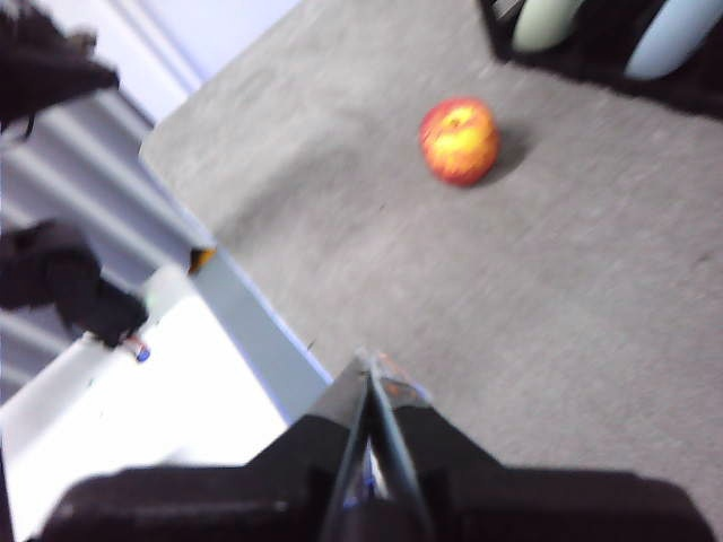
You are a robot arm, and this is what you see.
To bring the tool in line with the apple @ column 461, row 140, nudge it right.
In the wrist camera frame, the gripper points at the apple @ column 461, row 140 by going up.
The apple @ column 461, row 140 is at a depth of 43.8 centimeters.
